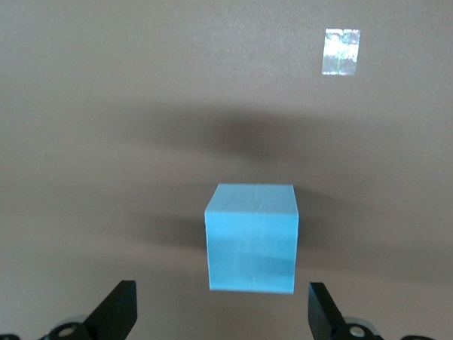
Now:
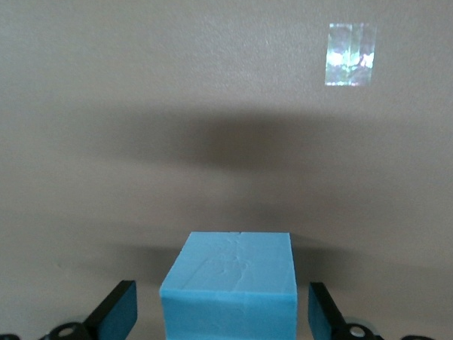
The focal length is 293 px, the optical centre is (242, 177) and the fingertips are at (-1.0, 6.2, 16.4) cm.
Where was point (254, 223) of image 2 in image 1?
[266, 181]
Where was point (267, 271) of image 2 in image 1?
[278, 205]
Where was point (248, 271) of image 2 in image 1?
[264, 204]
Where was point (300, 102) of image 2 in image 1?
[303, 86]
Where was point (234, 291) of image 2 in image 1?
[255, 213]
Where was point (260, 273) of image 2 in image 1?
[272, 206]
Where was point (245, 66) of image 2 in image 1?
[263, 59]
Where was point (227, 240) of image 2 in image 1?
[247, 188]
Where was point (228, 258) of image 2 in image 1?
[249, 198]
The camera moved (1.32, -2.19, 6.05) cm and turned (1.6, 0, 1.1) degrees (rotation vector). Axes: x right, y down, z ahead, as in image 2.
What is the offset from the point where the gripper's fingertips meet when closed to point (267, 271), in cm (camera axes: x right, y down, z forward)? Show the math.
Same point in image 1: (278, 205)
Lens distortion: small
With the camera's turn undone = (278, 205) rotated by (-1.6, 0, -1.1) degrees = (279, 213)
Parallax in y = 213 - 271 = -58 px
Pixels from centre = 213 - 177 = 36 px
Depth = (focal length * move down - pixels from centre * move ahead) / parallax = (293 * (-2.19) - 36 * 6.05) / (-58) = (-641.67 - 217.8) / (-58) = -859.47 / (-58) = 14.8 cm
Right of the camera = (x - centre x) * depth / focal length = (267 - 242) * 14.8 / 293 = 1.3 cm
Down from the camera = (y - centre y) * depth / focal length = (271 - 177) * 14.8 / 293 = 4.7 cm
Offset = (right, down, depth) - fingertips = (1.3, 4.7, 14.8) - (-1.0, 6.2, 16.4) = (2.3, -1.5, -1.6) cm
Between the fingers? maybe
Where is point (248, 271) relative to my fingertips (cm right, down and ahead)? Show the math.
Same point in image 1: (264, 204)
Lens distortion: small
With the camera's turn undone = (264, 204) rotated by (-1.6, 0, -1.1) degrees = (265, 212)
Parallax in y = 212 - 271 = -59 px
Pixels from centre = 212 - 177 = 35 px
Depth = (focal length * move down - pixels from centre * move ahead) / parallax = (293 * (-2.19) - 35 * 6.05) / (-59) = (-641.67 - 211.75) / (-59) = -853.42 / (-59) = 14.5 cm
Right of the camera = (x - centre x) * depth / focal length = (248 - 242) * 14.5 / 293 = 0.3 cm
Down from the camera = (y - centre y) * depth / focal length = (271 - 177) * 14.5 / 293 = 4.7 cm
Offset = (right, down, depth) - fingertips = (0.3, 4.7, 14.5) - (-1.0, 6.2, 16.4) = (1.3, -1.5, -1.9) cm
Between the fingers? maybe
